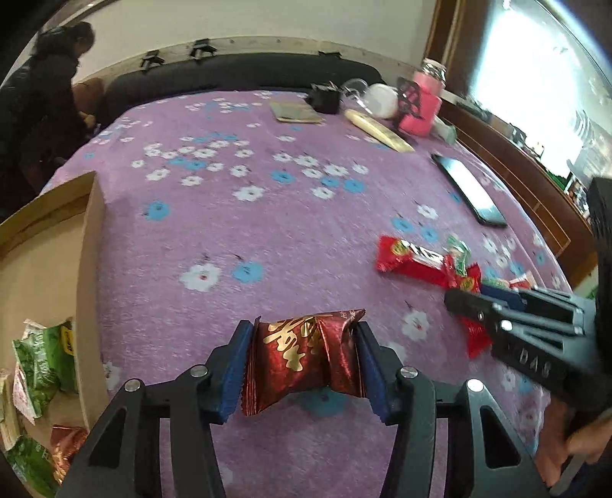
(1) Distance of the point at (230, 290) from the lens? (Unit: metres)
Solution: 0.142 m.
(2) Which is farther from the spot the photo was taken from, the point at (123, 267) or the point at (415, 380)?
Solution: The point at (123, 267).
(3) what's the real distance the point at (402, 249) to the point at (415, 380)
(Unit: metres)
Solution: 0.112 m.
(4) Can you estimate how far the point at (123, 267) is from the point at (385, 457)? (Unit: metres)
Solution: 0.209 m.
